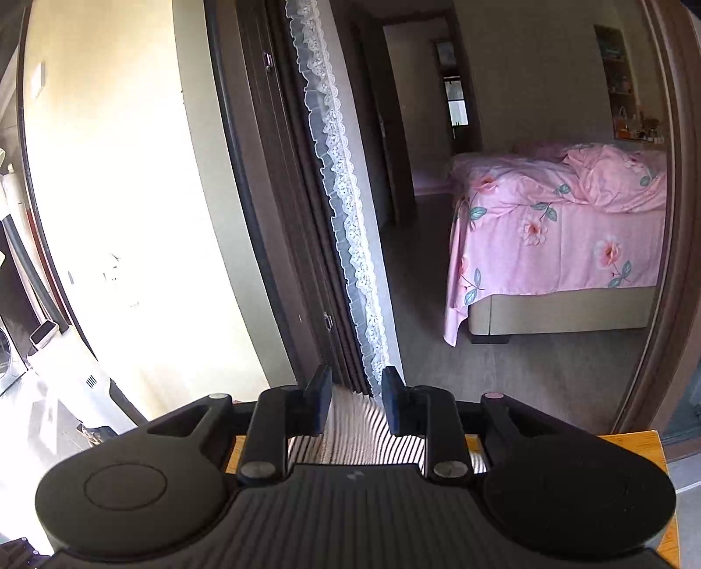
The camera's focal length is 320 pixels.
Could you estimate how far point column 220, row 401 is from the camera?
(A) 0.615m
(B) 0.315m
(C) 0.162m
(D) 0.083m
(D)
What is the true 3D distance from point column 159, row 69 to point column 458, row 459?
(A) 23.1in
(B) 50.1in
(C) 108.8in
(A)
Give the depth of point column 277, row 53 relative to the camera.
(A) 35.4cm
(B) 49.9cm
(B)
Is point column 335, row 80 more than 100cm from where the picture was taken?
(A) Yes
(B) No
(B)
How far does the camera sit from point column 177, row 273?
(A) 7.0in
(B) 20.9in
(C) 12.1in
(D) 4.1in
(B)
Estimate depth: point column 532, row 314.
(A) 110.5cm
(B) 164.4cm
(A)
